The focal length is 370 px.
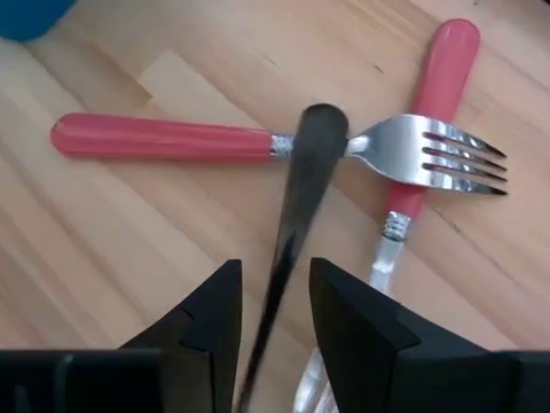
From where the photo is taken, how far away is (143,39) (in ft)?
0.558

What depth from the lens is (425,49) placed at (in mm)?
172

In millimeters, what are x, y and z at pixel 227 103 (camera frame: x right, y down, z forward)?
(-22, -46, 165)

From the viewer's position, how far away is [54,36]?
0.169m

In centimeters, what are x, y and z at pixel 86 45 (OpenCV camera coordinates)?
(-8.9, -7.6, 16.9)

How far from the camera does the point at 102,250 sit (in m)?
0.150

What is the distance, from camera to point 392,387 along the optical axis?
0.060m

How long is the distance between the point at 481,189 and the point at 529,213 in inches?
0.92

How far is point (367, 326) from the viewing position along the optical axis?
2.70 inches

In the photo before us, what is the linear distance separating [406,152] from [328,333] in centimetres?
8.2

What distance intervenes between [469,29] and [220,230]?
137 mm

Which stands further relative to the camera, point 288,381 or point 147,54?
point 147,54

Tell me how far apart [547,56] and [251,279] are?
0.163 metres

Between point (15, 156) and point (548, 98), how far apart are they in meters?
0.235

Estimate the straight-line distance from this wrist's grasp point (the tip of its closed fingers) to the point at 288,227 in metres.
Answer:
0.034

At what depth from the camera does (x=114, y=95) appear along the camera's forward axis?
164 millimetres

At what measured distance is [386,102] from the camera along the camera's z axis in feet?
0.547

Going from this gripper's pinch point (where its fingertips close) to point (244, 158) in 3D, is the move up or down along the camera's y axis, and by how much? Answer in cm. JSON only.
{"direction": "up", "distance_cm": 3.9}

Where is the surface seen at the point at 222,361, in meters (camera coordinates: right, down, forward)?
(-0.010, 0.029, 0.068)

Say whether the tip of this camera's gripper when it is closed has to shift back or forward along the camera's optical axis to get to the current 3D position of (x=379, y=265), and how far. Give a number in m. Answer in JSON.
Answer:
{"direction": "forward", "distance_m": 0.032}

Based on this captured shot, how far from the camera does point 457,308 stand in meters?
0.150

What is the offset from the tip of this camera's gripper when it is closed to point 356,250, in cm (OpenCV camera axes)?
(3.1, -0.1, 4.4)

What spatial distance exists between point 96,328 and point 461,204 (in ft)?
0.514
